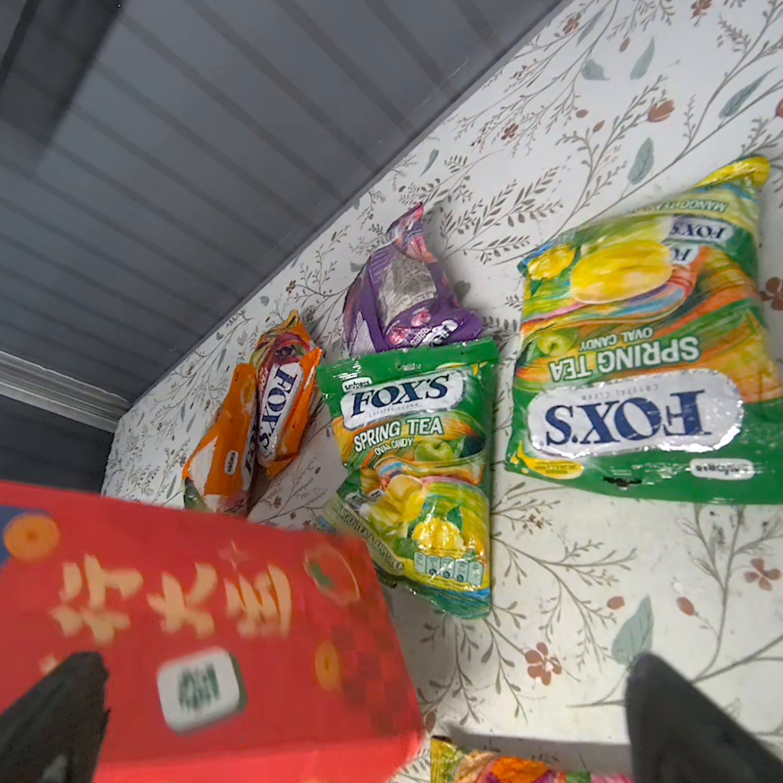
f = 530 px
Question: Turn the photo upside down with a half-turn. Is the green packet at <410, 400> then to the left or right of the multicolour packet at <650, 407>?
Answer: right

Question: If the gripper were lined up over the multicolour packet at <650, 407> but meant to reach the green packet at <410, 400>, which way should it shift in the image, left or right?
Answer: left

